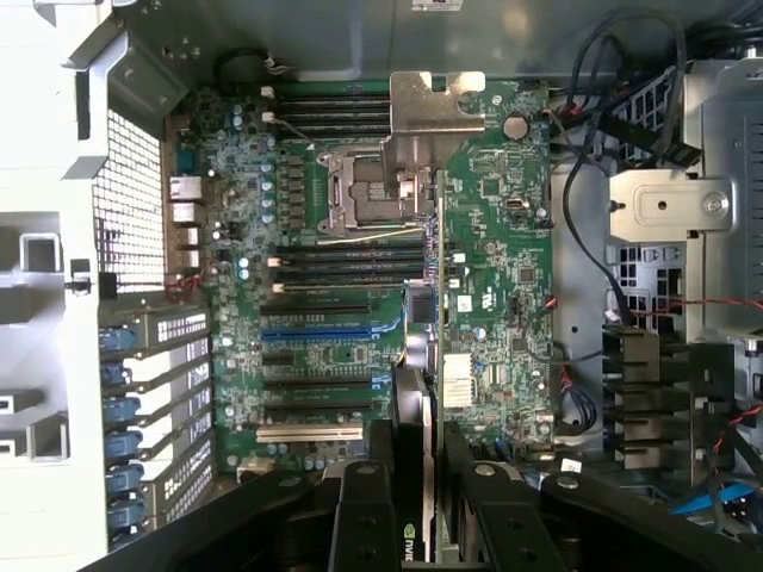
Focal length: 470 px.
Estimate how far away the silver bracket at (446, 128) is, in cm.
13.6
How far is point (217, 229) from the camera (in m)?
0.381
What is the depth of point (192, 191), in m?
0.354
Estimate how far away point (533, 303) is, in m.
0.395
